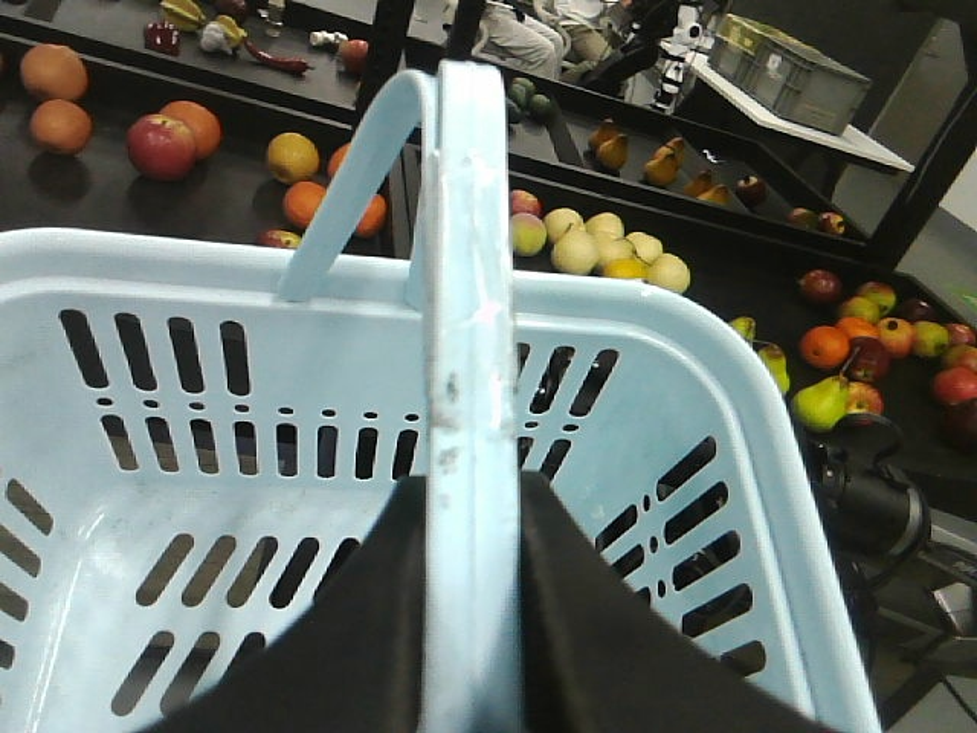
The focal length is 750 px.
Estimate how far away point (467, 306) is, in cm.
11.9
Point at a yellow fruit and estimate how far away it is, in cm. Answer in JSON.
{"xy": [293, 154], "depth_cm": 119.1}
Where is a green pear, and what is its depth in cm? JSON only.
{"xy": [822, 400], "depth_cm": 108.2}
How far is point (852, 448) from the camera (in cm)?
51.4
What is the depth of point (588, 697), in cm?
6.3
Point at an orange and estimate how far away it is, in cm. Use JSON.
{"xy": [196, 124], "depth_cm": 115.2}
